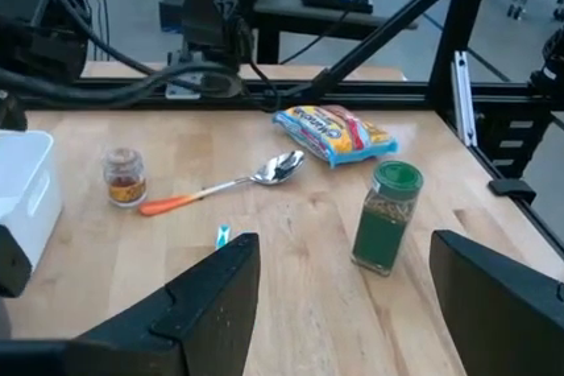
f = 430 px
Query: In the camera image, which way does the gripper travel when it goes straight from the jar at (397, 177) over to the metal spoon at (277, 170): left or right?
Result: Left
Query: Pushing the jar at (397, 177) leftward: does that bring it nearer the image centre?
Result: Yes
